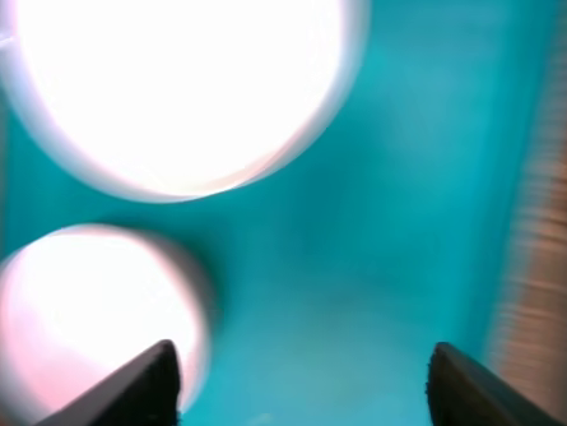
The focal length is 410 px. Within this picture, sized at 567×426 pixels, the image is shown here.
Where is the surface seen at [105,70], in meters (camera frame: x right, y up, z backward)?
(-0.105, 0.084, -0.248)

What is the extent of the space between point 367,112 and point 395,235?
0.229 ft

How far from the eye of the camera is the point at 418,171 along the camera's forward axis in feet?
0.731

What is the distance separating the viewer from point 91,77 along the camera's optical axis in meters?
0.250

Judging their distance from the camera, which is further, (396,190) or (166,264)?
(166,264)

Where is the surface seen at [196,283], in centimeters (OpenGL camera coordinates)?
(-5.3, -4.4, -25.9)

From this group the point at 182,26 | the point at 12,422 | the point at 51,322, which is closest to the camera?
the point at 182,26

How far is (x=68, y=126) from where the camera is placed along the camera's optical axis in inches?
10.30

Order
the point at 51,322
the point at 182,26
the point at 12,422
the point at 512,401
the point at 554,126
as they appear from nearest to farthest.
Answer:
the point at 512,401
the point at 554,126
the point at 182,26
the point at 51,322
the point at 12,422

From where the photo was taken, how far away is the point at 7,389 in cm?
31.1

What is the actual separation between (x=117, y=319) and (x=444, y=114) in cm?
23.1

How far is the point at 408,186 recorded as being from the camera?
225 millimetres

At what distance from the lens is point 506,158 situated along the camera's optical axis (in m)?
0.212

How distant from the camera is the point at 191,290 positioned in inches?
10.13

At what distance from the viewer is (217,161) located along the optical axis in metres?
0.241

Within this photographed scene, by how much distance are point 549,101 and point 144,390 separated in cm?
22.4

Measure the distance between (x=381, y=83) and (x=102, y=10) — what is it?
165 millimetres

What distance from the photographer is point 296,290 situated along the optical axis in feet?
0.815

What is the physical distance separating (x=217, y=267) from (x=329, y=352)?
8.6cm

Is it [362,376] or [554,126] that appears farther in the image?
[362,376]

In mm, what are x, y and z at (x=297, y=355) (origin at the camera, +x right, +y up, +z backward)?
(9, -88, -255)

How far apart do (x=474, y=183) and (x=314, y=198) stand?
8.8cm

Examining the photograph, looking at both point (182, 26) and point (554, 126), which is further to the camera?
point (182, 26)
